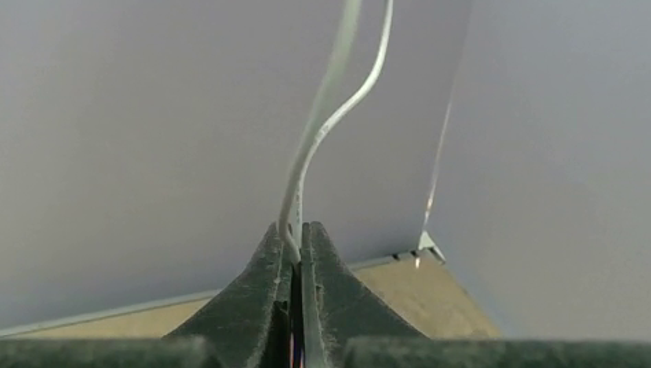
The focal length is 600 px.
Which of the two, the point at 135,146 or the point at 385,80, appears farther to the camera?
the point at 385,80

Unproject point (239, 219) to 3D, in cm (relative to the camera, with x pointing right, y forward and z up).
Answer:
(-10.8, 74.6, -4.4)

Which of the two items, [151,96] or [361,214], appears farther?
[361,214]

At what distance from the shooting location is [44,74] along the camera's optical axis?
1.854 ft

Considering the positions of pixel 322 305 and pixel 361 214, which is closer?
pixel 322 305

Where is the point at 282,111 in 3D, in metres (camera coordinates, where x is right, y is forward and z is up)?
(-0.051, 0.691, 0.084)

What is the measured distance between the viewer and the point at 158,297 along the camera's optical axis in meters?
0.761

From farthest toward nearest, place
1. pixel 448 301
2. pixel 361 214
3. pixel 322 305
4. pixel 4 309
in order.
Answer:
pixel 361 214, pixel 448 301, pixel 4 309, pixel 322 305

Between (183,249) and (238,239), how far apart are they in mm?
71

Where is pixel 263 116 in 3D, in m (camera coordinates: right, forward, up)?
(-0.073, 0.683, 0.078)

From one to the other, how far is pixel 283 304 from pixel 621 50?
53.4 cm

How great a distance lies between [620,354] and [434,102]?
75.7 cm

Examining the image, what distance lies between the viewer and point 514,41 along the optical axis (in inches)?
25.84

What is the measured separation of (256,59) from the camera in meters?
0.643

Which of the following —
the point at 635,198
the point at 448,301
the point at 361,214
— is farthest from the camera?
the point at 361,214

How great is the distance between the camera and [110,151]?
0.634 meters

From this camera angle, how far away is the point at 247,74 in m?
0.649

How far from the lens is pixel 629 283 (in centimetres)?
55.6

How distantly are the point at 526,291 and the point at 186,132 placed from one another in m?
0.425

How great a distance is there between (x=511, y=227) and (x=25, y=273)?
0.563m

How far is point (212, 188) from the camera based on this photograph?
27.85 inches

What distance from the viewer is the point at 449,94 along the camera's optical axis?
0.775m

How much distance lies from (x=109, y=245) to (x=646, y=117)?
573 millimetres
